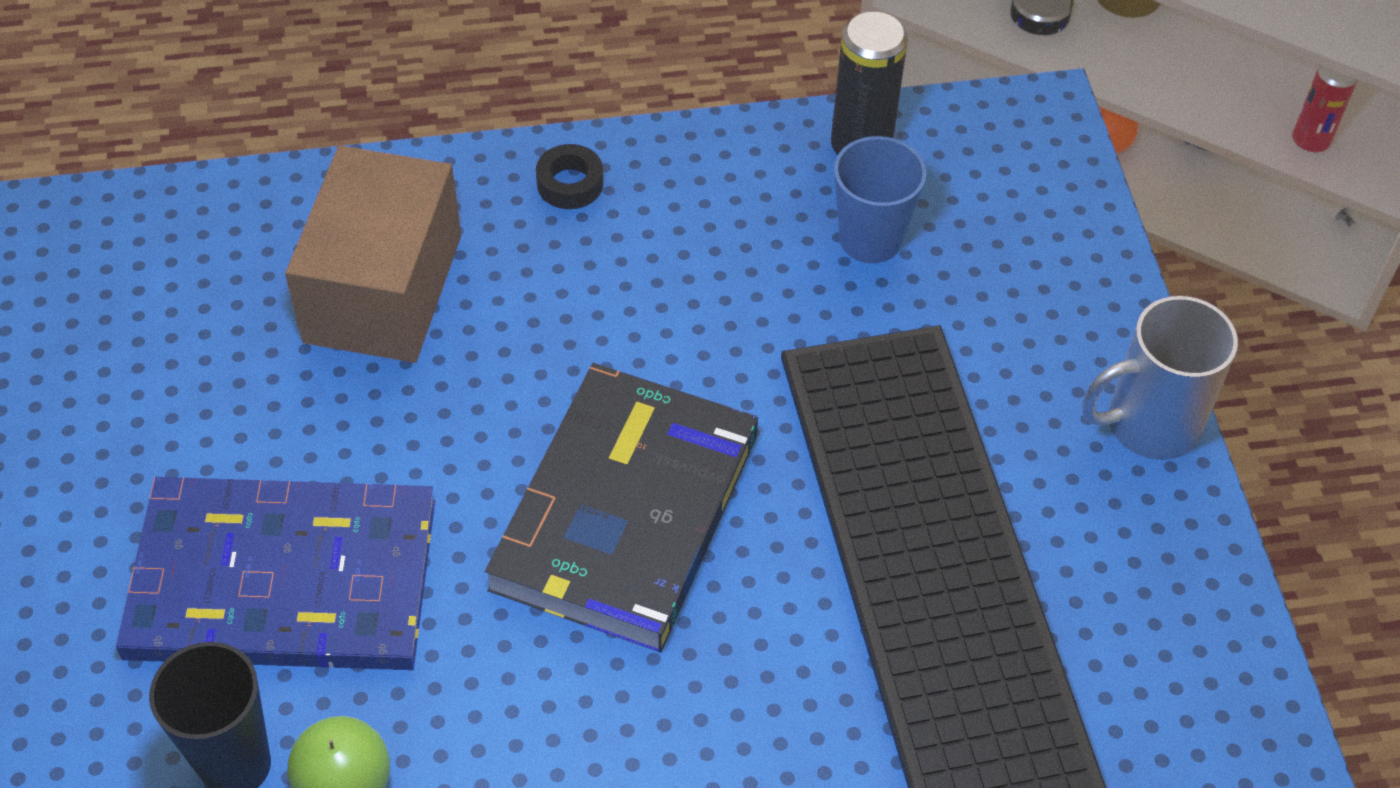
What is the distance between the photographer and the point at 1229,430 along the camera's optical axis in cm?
262.2

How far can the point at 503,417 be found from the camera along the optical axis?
1.488 meters

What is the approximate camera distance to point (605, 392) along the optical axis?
4.815 feet

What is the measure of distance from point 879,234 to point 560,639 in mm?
422

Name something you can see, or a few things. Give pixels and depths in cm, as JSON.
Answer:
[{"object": "book", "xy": [623, 506], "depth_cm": 140.9}]

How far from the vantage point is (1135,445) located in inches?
57.95

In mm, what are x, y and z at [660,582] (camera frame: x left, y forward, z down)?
(28, 1374, 134)

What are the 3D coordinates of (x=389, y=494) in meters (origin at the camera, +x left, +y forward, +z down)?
(0.229, 1.422, 0.074)

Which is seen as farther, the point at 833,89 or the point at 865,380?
the point at 833,89

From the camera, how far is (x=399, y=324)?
4.843 feet

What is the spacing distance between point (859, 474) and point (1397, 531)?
1.357 meters

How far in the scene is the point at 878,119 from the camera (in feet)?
5.228

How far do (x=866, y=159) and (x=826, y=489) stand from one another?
11.43 inches

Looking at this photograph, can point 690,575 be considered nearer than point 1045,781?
No

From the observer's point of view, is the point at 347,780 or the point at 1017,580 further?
the point at 1017,580

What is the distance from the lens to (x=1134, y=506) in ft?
4.762

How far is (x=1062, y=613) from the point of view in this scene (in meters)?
1.398

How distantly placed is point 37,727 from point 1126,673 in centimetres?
76.2
